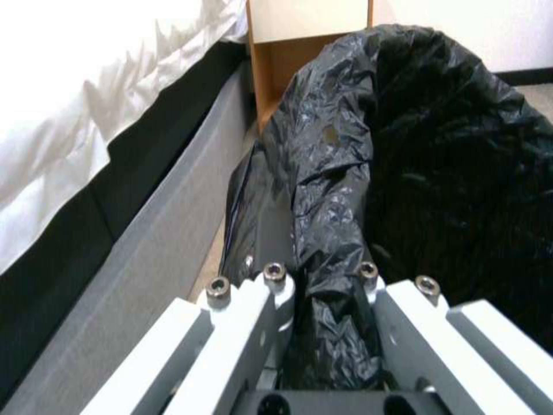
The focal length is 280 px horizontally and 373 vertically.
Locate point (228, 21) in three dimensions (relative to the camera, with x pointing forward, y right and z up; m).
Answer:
(0.767, -0.126, 0.379)

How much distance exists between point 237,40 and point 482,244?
0.937 m

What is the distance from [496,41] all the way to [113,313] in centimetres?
143.8

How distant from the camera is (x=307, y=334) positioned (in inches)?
3.50

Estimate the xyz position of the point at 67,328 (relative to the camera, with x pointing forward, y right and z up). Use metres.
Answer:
(0.366, -0.271, -0.118)

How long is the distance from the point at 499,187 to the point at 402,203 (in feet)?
0.208

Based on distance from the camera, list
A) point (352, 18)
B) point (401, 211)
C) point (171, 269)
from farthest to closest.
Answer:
1. point (352, 18)
2. point (171, 269)
3. point (401, 211)

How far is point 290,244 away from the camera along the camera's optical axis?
0.329 ft

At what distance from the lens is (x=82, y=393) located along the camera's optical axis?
1.211 feet

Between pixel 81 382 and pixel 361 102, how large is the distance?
1.425ft

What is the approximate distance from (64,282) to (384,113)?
1.362ft

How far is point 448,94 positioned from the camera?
0.166m

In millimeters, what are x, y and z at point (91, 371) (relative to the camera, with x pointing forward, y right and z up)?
(384, -252, -169)

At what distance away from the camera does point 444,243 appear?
21.6 cm

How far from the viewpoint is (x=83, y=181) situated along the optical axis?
0.335 meters

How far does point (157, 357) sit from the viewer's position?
0.069 m

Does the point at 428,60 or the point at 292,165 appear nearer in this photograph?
the point at 292,165

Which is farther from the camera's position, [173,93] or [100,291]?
[173,93]

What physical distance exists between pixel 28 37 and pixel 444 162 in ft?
1.204

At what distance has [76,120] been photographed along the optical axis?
305mm

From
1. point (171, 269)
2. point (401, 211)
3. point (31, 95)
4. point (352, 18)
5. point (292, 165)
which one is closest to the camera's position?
point (292, 165)

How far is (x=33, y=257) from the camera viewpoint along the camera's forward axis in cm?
32.8

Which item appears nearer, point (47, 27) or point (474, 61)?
point (474, 61)
